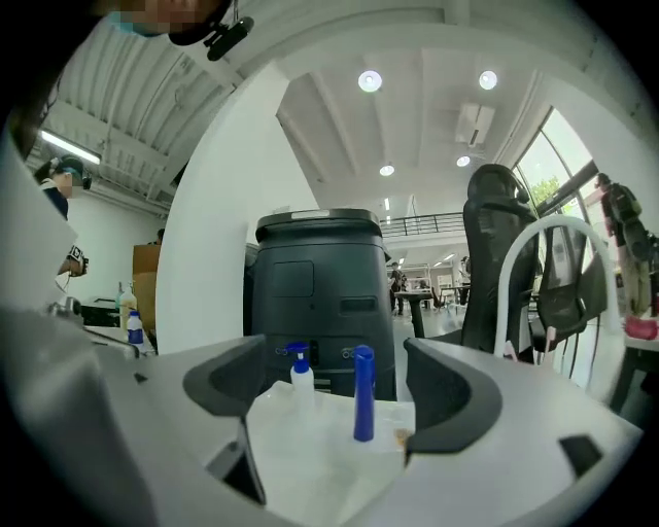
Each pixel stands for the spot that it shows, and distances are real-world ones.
Question: How long would a straight line from the spot at pixel 227,314 to the spot at pixel 330,362 be?
Answer: Around 37.5 cm.

Question: Please tell me whether the spot at pixel 256,131 or the spot at pixel 227,314 is farther from the camera.
Answer: The spot at pixel 256,131.

Question: Distance of the spot at pixel 368,146 from the lens?
Answer: Around 442.5 cm.

